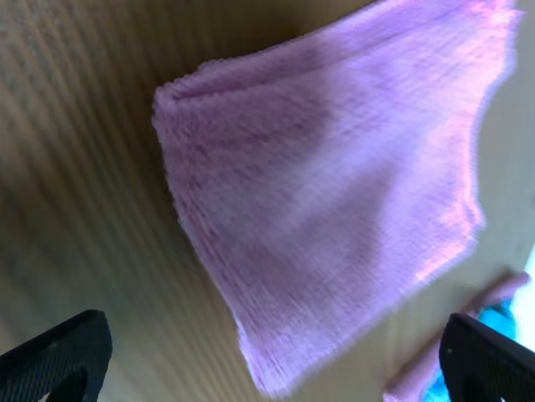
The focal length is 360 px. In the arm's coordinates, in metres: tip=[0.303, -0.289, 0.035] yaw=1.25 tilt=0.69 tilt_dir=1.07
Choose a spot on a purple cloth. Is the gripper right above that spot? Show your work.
Purple cloth: at (317, 130)
Spot straight below the gripper: (184, 242)
Offset right in the picture ≈ 0.039 m
Offset up in the picture ≈ 0.038 m
Picture right, in the arm's axes = (cos(yaw), sin(yaw)) = (cos(1.25), sin(1.25)) = (0.315, 0.949)
Picture up, in the arm's axes = (-sin(yaw), cos(yaw)) = (-0.949, 0.315)
Move = offset right × picture right + offset up × picture up = 0.039 × (0.315, 0.949) + 0.038 × (-0.949, 0.315) = (-0.024, 0.049) m
Target = tip + move = (0.303, -0.289) + (-0.024, 0.049) = (0.279, -0.240) m
Length of the move = √((-0.024)² + 0.049²) = 0.055 m
Lined up (within 0.02 m)? 0.055 ≥ 0.02, so no
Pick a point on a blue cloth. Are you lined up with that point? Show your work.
Blue cloth: at (497, 318)
Spot straight below the gripper: (184, 242)
Offset right in the picture ≈ 0.336 m
Offset up in the picture ≈ -0.253 m
Picture right, in the arm's axes = (cos(yaw), sin(yaw)) = (cos(1.25), sin(1.25)) = (0.315, 0.949)
Picture up, in the arm's axes = (-sin(yaw), cos(yaw)) = (-0.949, 0.315)
Move = offset right × picture right + offset up × picture up = 0.336 × (0.315, 0.949) + (-0.253) × (-0.949, 0.315) = (0.346, 0.239) m
Target = tip + move = (0.303, -0.289) + (0.346, 0.239) = (0.649, -0.050) m
Length of the move = √(0.346² + 0.239²) = 0.421 m
Lined up (within 0.02 m)? 0.421 ≥ 0.02, so no
